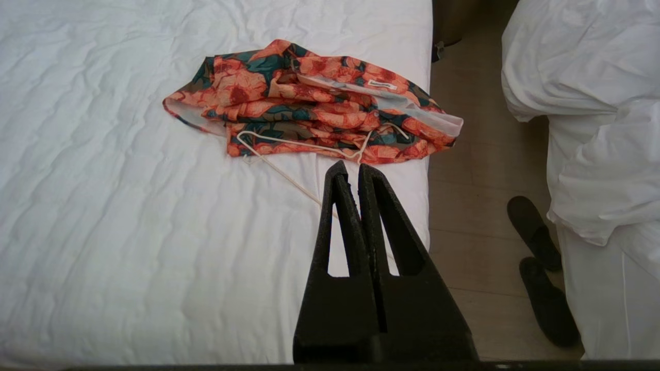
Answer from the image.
Along the camera's viewing axis, the shirt is 62.5cm out.
Taking its longest dimension, the shirt measures about 53.9cm.
